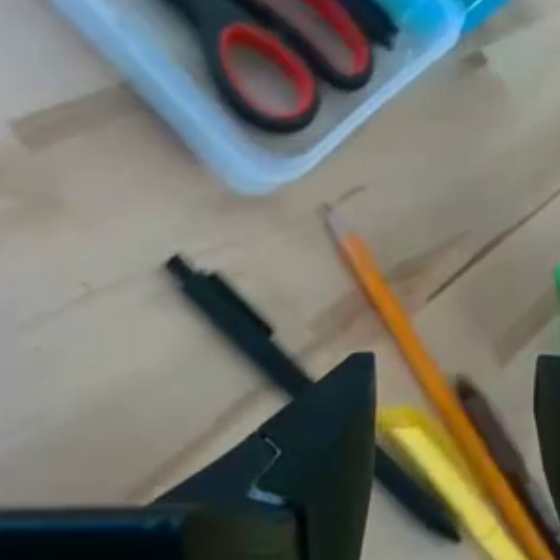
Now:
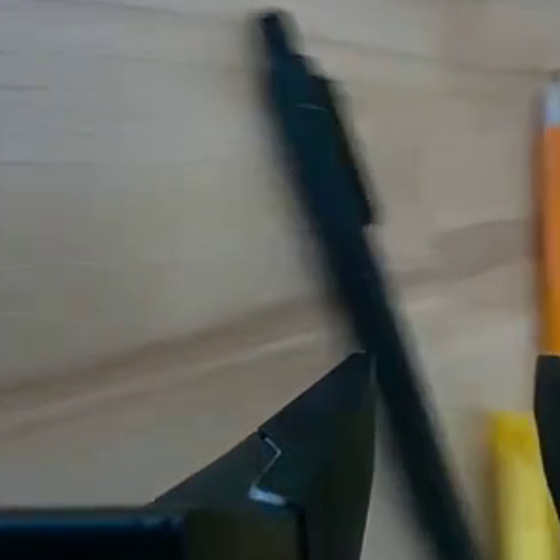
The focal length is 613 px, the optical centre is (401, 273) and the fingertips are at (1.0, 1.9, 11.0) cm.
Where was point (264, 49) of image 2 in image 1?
[177, 277]
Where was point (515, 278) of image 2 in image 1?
[367, 322]
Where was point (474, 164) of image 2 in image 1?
[312, 275]
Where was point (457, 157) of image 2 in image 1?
[300, 276]
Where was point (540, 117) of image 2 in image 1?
[333, 233]
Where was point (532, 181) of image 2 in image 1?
[347, 267]
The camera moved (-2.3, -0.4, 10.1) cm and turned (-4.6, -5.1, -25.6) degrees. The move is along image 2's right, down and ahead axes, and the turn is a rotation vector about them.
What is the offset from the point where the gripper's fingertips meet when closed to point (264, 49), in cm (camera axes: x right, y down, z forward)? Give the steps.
Same point in image 1: (177, 277)
Lens distortion: small
Corrected for the turn = (177, 277) rotated by (4.6, 5.1, 25.6) degrees = (264, 146)
Parallax in y = 146 - 49 = 97 px
Pixels from centre = 146 - 273 = -127 px
Depth = (focal length × move down - pixels from centre × move ahead) / parallax = (613 × (-0.4) - (-127) × 10.1) / 97 = (-245.2 - (-1282.7)) / 97 = 1037.5 / 97 = 10.7 cm
Right of the camera = (x - centre x) × depth / focal length = (264 - 401) × 10.7 / 613 = -2.4 cm
Down from the camera = (y - centre y) × depth / focal length = (49 - 273) × 10.7 / 613 = -3.9 cm
Offset = (right, down, depth) - fingertips = (-2.4, -3.9, 10.7) - (1.0, 1.9, 11.0) = (-3.4, -5.8, -0.3) cm
Is that point where the fingertips would close? no
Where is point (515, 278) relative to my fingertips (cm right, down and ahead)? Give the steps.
Same point in image 1: (367, 322)
Lens distortion: small
Corrected for the turn = (367, 322) rotated by (4.6, 5.1, 25.6) degrees = (413, 267)
Parallax in x = 413 - 515 = -102 px
Pixels from centre = 413 - 401 = 12 px
Depth = (focal length × move right - pixels from centre × move ahead) / parallax = (613 × (-2.3) - 12 × 10.1) / (-102) = (-1409.9 - 121.2) / (-102) = -1531.1 / (-102) = 15.0 cm
Right of the camera = (x - centre x) × depth / focal length = (515 - 401) × 15.0 / 613 = 2.8 cm
Down from the camera = (y - centre y) × depth / focal length = (278 - 273) × 15.0 / 613 = 0.1 cm
Offset = (right, down, depth) - fingertips = (2.8, 0.1, 15.0) - (1.0, 1.9, 11.0) = (1.8, -1.8, 4.0) cm
Is that point where the fingertips would close? no
